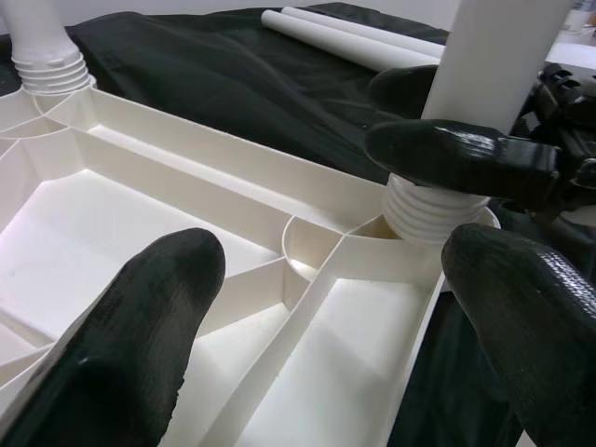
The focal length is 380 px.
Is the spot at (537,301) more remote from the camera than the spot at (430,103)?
no

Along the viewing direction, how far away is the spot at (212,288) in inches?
3.7

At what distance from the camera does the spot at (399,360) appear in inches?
7.5

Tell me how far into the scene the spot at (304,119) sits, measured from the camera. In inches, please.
16.0

